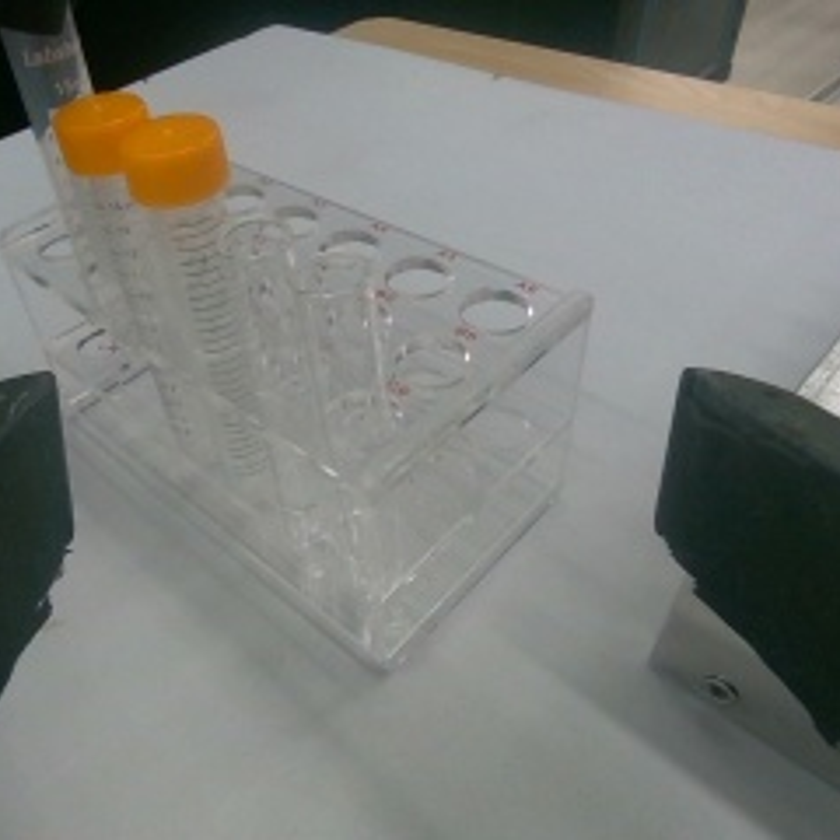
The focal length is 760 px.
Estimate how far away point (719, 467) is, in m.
0.084
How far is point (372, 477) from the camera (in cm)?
14.9
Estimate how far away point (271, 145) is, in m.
0.424
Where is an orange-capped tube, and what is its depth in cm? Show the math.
Location: (173, 159)
Opposite edges: (128, 173), (223, 149)
Apparent size = √((223 - 128)² + (173 - 149)²) = 98 px
Actual size ≈ 1.9 cm
Distance from the camera = focal length × actual size / apparent size = 760 × 1.9 / 98 = 14.7 cm
